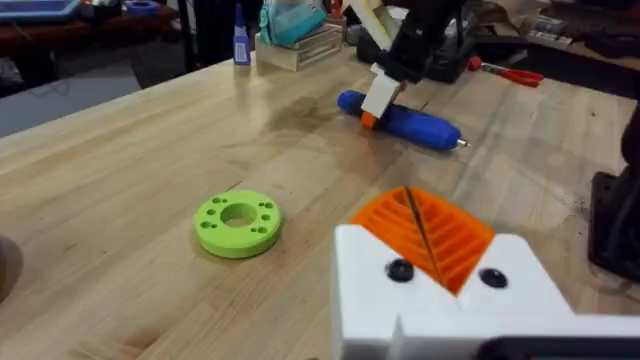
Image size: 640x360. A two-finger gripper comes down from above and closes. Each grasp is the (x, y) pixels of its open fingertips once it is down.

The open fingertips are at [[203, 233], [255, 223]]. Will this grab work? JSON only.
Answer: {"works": false, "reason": "too_narrow"}

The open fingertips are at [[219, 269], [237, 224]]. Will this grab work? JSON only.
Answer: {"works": true}

